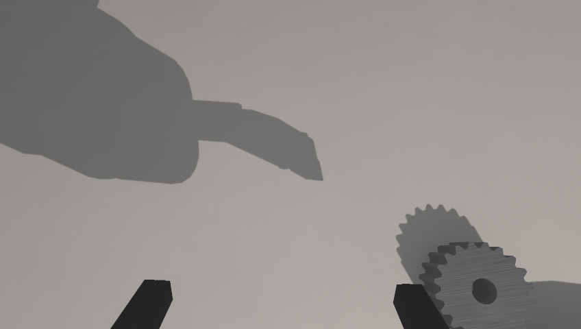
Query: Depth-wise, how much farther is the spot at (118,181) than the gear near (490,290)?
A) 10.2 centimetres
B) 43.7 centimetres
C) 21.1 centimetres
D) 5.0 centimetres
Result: D)
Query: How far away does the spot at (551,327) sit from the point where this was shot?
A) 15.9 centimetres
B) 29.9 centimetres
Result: A)
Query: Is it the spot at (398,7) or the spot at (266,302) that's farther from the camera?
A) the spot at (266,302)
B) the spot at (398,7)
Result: B)
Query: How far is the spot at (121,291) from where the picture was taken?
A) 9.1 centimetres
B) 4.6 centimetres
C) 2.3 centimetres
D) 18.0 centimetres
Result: D)
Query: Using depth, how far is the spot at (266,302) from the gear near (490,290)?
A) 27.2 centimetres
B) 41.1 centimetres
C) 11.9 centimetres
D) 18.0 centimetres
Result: C)
